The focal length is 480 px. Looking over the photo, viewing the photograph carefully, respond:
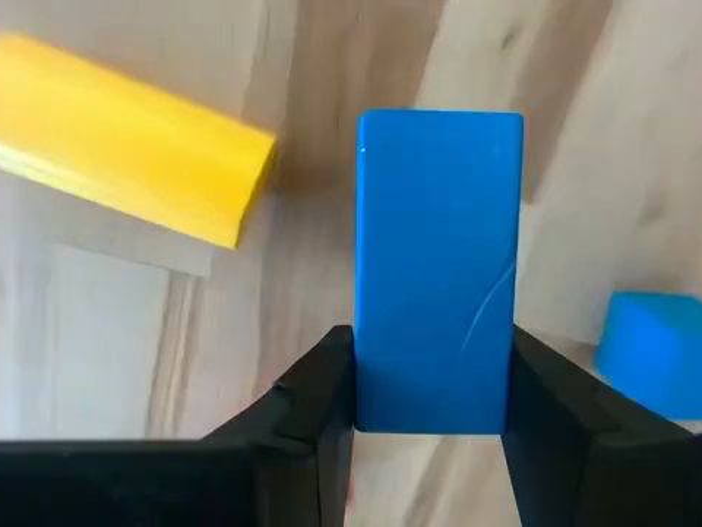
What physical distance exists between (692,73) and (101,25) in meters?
0.164

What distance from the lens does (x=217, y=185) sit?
0.370 feet

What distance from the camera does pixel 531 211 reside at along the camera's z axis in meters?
0.145

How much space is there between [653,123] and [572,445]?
11.8 cm

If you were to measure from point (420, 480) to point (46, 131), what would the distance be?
6.44 inches

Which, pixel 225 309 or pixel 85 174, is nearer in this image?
pixel 85 174

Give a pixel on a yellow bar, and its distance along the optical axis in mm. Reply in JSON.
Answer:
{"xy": [108, 139], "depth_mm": 110}

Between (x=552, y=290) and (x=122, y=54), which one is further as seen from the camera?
(x=552, y=290)

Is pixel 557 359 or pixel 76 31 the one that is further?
pixel 76 31

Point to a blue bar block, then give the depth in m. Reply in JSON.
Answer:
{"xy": [438, 249], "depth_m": 0.082}

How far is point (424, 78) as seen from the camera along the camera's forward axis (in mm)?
131

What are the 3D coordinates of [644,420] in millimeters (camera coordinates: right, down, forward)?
(40, 22, 62)

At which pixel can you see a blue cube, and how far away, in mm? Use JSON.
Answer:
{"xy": [679, 352], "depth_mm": 130}

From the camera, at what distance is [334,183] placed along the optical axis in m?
0.140

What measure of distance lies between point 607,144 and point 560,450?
108 mm

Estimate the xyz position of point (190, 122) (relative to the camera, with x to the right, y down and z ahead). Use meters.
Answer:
(-0.037, -0.033, 0.114)

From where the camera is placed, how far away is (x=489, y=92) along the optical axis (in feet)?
0.436

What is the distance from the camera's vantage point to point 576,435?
61mm

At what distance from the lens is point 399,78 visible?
131 millimetres

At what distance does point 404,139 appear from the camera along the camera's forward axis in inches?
3.17
